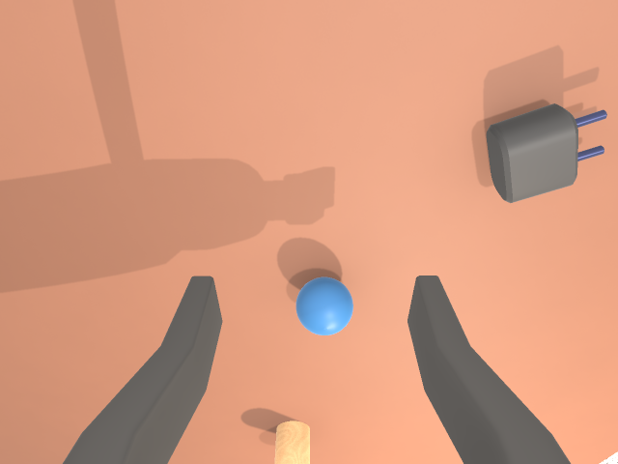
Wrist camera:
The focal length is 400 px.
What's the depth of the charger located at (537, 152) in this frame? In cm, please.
Estimated at 18.1 cm.
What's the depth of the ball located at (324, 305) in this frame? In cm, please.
Estimated at 23.5 cm.
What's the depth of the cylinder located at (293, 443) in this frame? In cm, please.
Estimated at 36.2 cm.
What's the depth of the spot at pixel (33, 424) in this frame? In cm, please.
Estimated at 37.9 cm.
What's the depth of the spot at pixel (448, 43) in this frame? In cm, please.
Estimated at 17.6 cm.
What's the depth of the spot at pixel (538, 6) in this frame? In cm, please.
Estimated at 16.8 cm.
